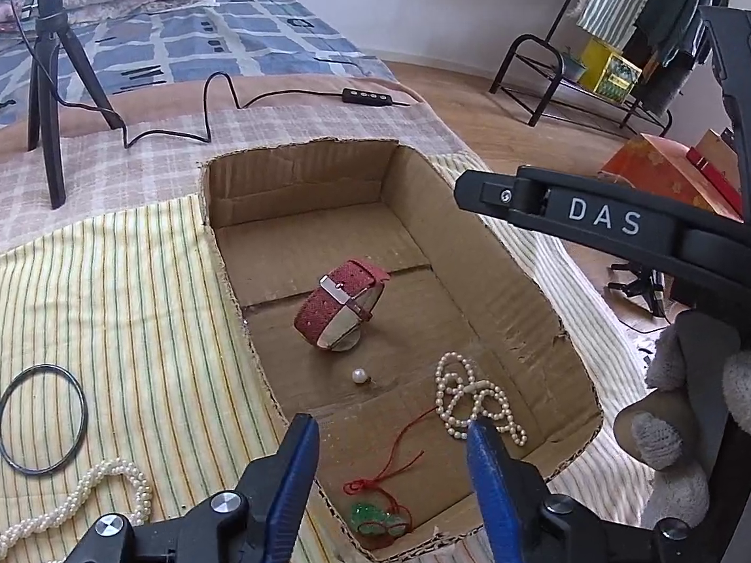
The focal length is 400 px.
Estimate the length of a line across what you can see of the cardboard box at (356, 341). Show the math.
Real size ≈ 17.6 cm
Edge pixels: (265, 377), (525, 275)
Size in pixels = √((525 − 265)² + (377 − 275)²) = 279 px
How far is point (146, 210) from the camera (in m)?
0.27
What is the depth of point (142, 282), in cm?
23.4
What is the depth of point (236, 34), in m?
0.61
